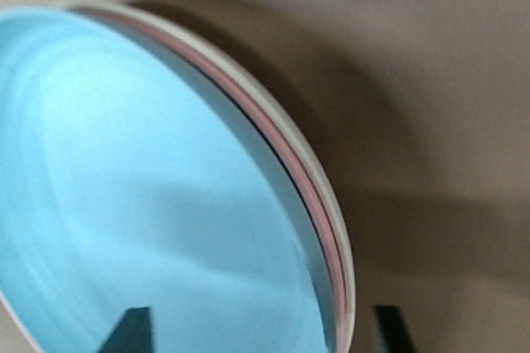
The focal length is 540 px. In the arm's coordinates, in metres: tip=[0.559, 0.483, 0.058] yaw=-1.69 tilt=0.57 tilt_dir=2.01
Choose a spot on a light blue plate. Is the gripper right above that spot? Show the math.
Light blue plate: pixel (117, 186)
Spot straight below the gripper: (302, 277)
Error right in the picture: about -0.086 m
Error up in the picture: about 0.013 m
Picture right, in the arm's axes = (cos(yaw), sin(yaw)) = (cos(-1.69), sin(-1.69)) = (-0.119, -0.993)
Picture up, in the arm's axes = (-sin(yaw), cos(yaw)) = (0.993, -0.119)
Move = error right * picture right + error up * picture up = -0.086 * (-0.119, -0.993) + 0.013 * (0.993, -0.119) = (0.023, 0.084) m
Goal = tip + move = (0.559, 0.483) + (0.023, 0.084) = (0.582, 0.567) m
Distance to move = sqrt(0.023^2 + 0.084^2) = 0.087 m
Lined up (within 0.02 m)? 0.087 >= 0.02, so no
